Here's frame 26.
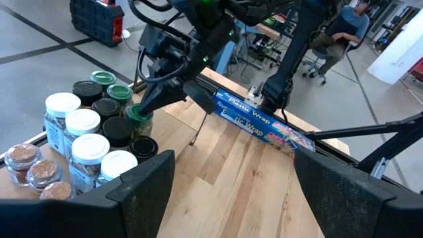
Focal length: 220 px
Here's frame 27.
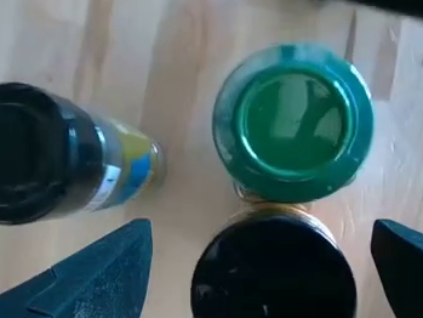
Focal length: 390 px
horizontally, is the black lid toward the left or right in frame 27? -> Left
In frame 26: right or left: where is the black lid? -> Left
